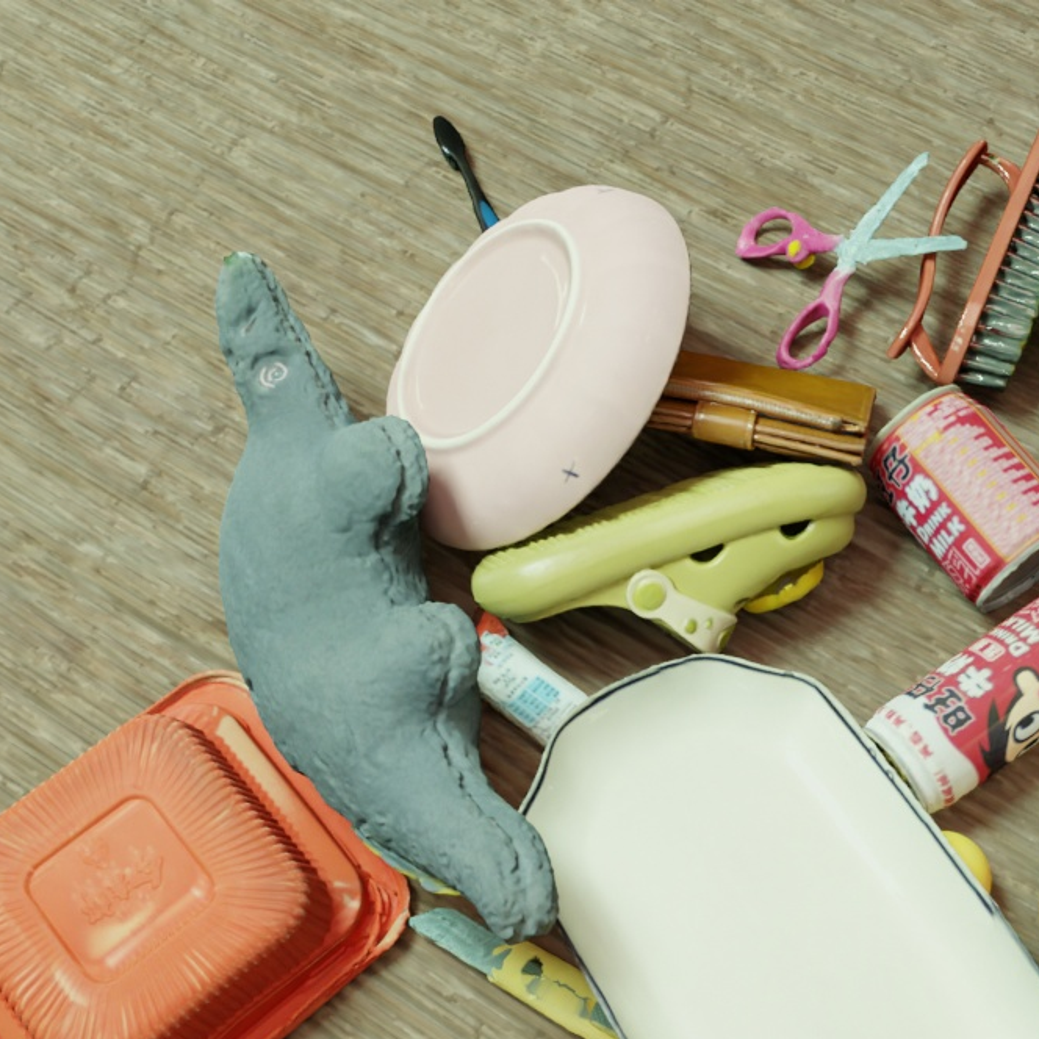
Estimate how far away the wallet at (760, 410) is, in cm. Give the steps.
Endpoints: (664, 388), (870, 427)
True span ≈ 10.1 cm
Apparent span = √((870 − 664)² + (427 − 388)²) = 210 px
Focal length ≈ 1440 px
Distance = focal length × true span / apparent span = 1440 × 10.1 / 210 = 69.3 cm
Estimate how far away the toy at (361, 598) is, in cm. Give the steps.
Endpoints: (235, 253), (427, 874)
True span ≈ 28.8 cm
Apparent span = √((427 − 235)² + (874 − 253)²) = 650 px
Distance = focal length × true span / apparent span = 1440 × 28.8 / 650 = 63.8 cm
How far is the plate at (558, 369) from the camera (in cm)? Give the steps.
Endpoints: (661, 204), (432, 537)
True span ≈ 19.1 cm
Apparent span = √((661 − 432)² + (537 − 204)²) = 404 px
Distance = focal length × true span / apparent span = 1440 × 19.1 / 404 = 68.1 cm
